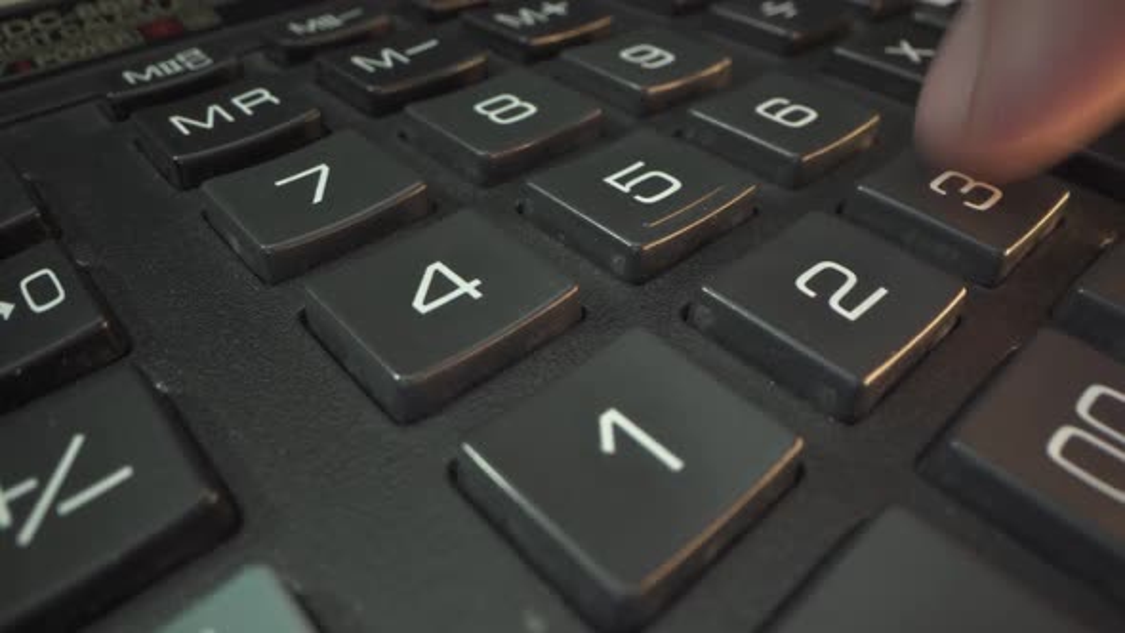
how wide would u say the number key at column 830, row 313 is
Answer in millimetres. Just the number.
12
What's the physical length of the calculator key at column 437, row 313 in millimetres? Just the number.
16
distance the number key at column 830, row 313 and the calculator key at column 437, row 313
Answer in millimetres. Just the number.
25
